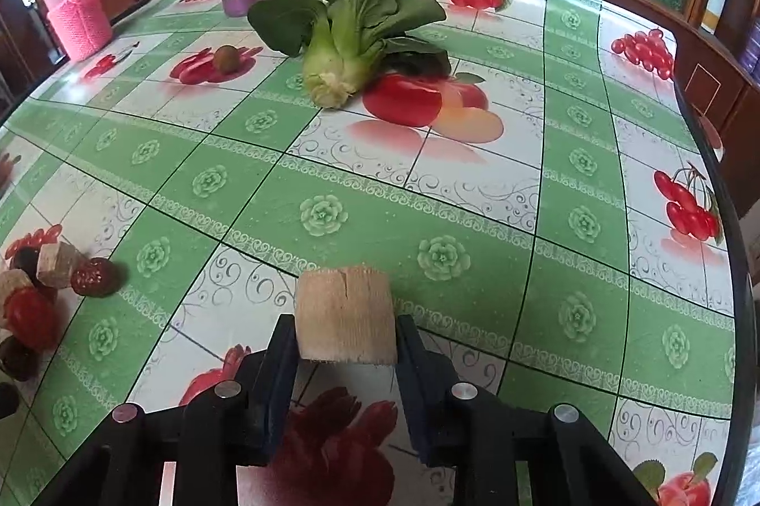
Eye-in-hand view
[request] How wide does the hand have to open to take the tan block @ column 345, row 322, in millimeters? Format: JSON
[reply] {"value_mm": 29}
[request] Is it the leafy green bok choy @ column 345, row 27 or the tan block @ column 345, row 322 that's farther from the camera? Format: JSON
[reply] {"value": "leafy green bok choy"}
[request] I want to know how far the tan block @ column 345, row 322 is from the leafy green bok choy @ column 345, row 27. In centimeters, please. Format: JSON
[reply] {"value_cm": 17.5}
